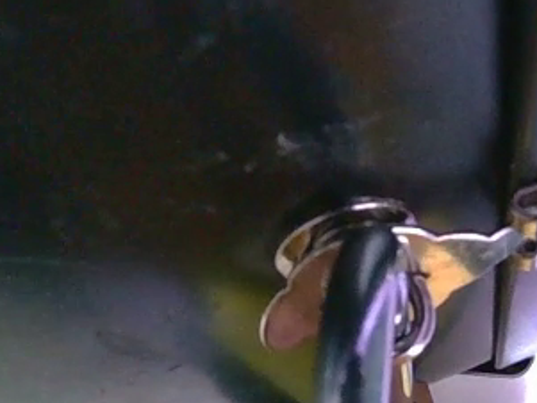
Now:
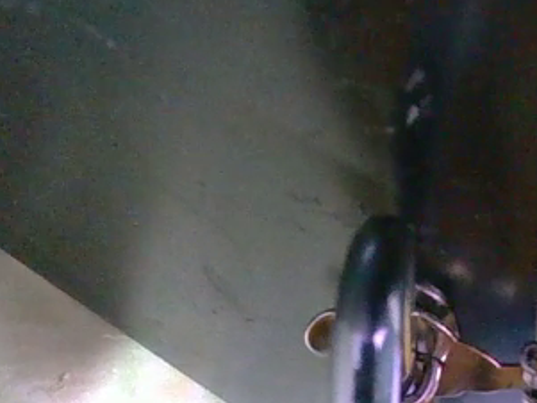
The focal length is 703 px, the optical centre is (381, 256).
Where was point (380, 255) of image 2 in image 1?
moved
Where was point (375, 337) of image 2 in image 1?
moved
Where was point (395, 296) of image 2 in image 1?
moved
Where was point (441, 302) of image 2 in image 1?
moved
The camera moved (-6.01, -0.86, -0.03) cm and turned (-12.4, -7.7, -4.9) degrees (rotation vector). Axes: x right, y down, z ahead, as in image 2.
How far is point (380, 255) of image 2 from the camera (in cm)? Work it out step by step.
Match in image 1: it moved, so can't triangulate
Estimated depth ≈ 6.2 cm
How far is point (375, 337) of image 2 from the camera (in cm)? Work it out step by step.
Match in image 1: it moved, so can't triangulate
Estimated depth ≈ 5.9 cm
